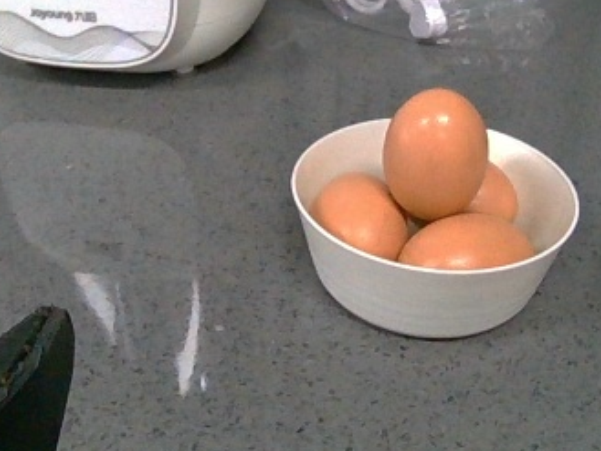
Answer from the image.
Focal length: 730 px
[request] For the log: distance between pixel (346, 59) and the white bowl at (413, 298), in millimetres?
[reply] I'd say 302 millimetres.
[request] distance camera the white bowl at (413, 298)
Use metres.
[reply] That's 0.28 metres.
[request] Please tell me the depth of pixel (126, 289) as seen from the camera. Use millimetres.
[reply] I'd estimate 322 millimetres.
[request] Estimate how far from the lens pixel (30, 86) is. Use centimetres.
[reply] Around 49 centimetres.
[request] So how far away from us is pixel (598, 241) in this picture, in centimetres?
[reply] About 36 centimetres from the camera.
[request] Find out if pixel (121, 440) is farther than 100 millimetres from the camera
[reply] Yes
